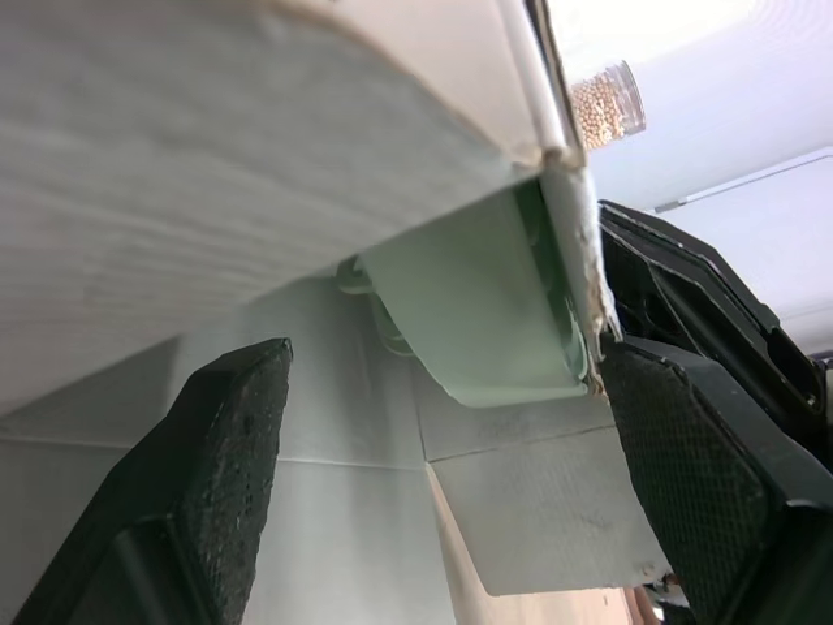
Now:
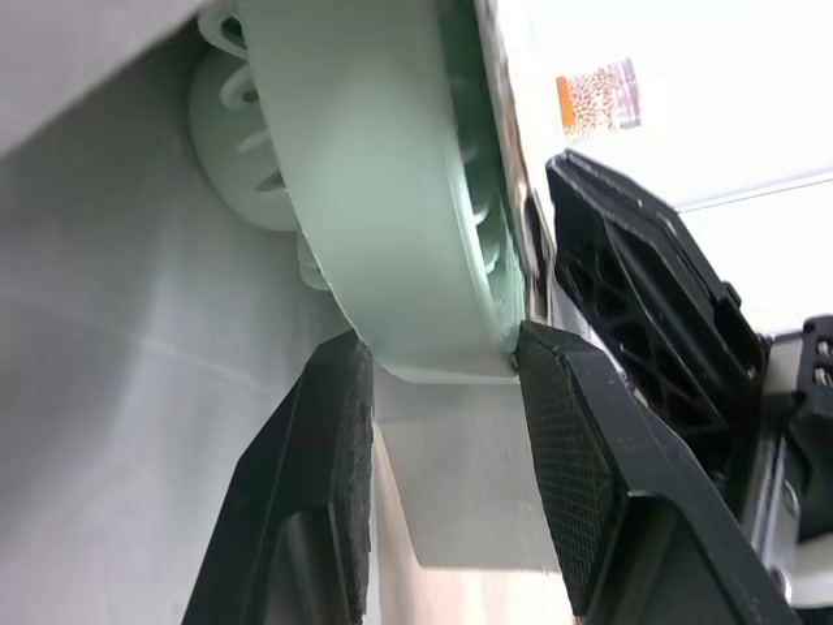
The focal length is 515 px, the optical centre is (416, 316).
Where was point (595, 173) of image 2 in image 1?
[632, 220]
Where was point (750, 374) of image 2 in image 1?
[810, 402]
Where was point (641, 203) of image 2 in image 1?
[681, 246]
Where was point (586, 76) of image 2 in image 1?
[584, 86]
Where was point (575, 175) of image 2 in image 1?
[613, 224]
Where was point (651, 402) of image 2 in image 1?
hidden
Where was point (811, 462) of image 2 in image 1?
out of view
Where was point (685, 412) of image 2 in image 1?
hidden
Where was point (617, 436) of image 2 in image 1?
on the gripper
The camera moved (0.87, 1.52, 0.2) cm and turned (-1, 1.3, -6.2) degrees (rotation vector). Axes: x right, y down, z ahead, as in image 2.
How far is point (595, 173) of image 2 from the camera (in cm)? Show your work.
In image 1: (632, 220)
Lens distortion: small
With the camera's turn undone = (632, 220) rotated by (1, -1.3, 6.2) degrees = (629, 235)
Shift in y = 235 - 173 = 62 px
Pixels from centre = 235 - 316 = -81 px
Depth = (focal length × move down - pixels from centre × move ahead) / shift = (515 × 1.52 - (-81) × 0.2) / 62 = (782.8 - (-16.2)) / 62 = 799 / 62 = 12.9 cm
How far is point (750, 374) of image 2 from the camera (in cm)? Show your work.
In image 1: (810, 402)
Lens distortion: small
With the camera's turn undone = (810, 402) rotated by (1, -1.3, 6.2) degrees = (780, 432)
Shift in y = 432 - 374 = 58 px
Pixels from centre = 432 - 316 = 116 px
Depth = (focal length × move down - pixels from centre × move ahead) / shift = (515 × 1.52 - 116 × 0.2) / 58 = (782.8 - 23.2) / 58 = 759.6 / 58 = 13.1 cm
